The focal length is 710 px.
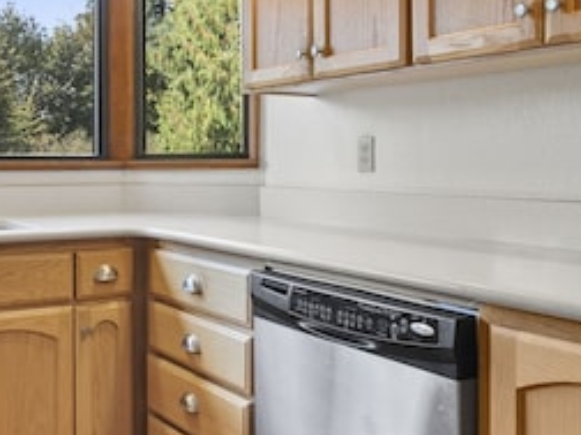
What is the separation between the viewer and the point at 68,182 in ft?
8.91

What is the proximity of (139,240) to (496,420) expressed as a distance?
1.22 meters

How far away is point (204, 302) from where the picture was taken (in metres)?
2.00

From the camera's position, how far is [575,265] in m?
1.67

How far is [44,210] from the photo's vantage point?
264 centimetres

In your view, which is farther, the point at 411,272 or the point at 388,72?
the point at 388,72

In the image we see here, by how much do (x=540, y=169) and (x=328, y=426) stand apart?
2.79 ft

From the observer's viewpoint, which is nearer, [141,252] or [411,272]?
[411,272]

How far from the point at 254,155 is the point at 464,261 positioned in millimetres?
1199

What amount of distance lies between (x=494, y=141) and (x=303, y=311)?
75 cm

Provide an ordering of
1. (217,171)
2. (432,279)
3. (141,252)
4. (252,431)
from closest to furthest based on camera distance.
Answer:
(432,279), (252,431), (141,252), (217,171)

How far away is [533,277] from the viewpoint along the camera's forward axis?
4.96ft

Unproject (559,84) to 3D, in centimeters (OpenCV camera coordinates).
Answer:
(63, -34, 192)

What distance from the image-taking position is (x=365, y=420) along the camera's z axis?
5.16ft

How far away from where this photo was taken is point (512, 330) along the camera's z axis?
136 cm

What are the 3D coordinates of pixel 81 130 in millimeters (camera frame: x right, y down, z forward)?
(-860, -360, 2812)

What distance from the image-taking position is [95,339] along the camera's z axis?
2156mm

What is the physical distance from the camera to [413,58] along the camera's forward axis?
1.85 metres

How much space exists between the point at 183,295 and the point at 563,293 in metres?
1.06

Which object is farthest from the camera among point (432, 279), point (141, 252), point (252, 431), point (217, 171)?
point (217, 171)

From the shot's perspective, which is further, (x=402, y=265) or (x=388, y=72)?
(x=388, y=72)

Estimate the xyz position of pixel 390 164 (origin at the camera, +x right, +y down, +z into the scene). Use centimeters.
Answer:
(29, -17, 232)

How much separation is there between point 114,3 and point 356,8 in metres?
1.26
